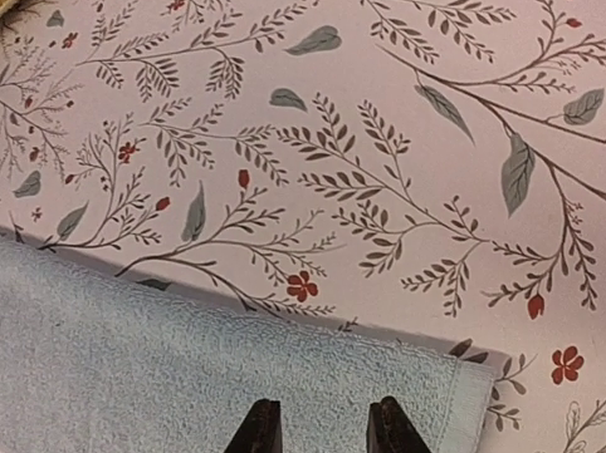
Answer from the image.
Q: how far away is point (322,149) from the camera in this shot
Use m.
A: The camera is 0.210 m from point (322,149).
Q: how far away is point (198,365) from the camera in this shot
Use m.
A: The camera is 0.205 m from point (198,365).
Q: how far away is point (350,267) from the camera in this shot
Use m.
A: The camera is 0.194 m from point (350,267).
